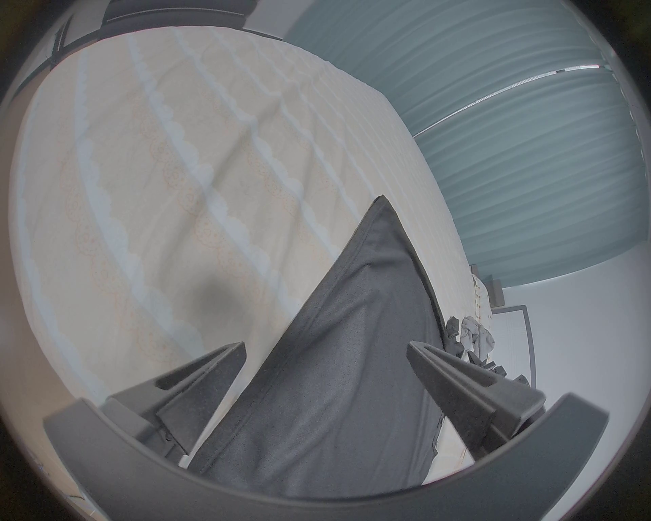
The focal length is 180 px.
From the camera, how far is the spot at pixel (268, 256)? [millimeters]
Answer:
138 millimeters
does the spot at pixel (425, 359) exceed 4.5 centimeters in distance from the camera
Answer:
Yes
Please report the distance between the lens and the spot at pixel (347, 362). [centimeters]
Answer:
16.4 centimeters
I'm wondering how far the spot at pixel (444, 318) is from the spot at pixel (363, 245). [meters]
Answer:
0.378 meters
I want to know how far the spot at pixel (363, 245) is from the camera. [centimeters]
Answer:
22.1 centimeters
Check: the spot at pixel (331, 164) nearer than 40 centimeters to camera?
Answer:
Yes
